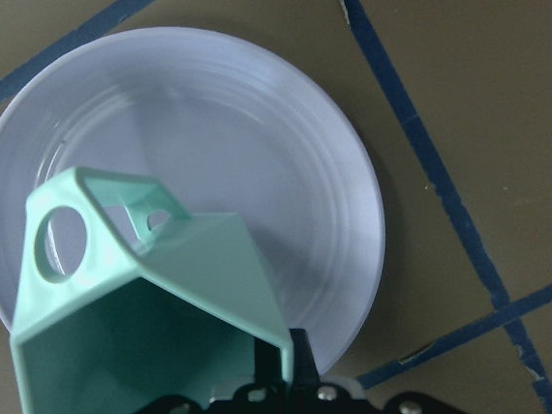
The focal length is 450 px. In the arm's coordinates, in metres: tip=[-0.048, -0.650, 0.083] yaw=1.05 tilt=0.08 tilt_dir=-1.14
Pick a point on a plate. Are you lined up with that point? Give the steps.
Plate: pixel (196, 109)
Where the gripper would land: (275, 275)
Error right in the image ~ -0.039 m
Error up in the image ~ 0.088 m
Image right, in the arm's axes = (cos(yaw), sin(yaw)) = (cos(1.05), sin(1.05)) = (0.498, 0.867)
Image up, in the arm's axes = (-sin(yaw), cos(yaw)) = (-0.867, 0.498)
Move = error right * image right + error up * image up = -0.039 * (0.498, 0.867) + 0.088 * (-0.867, 0.498) = (-0.096, 0.010) m
Goal = tip + move = (-0.048, -0.650) + (-0.096, 0.010) = (-0.144, -0.640) m
Distance to move = sqrt((-0.096)**2 + 0.010**2) = 0.097 m
Lined up (within 0.02 m)? 0.097 >= 0.02, so no
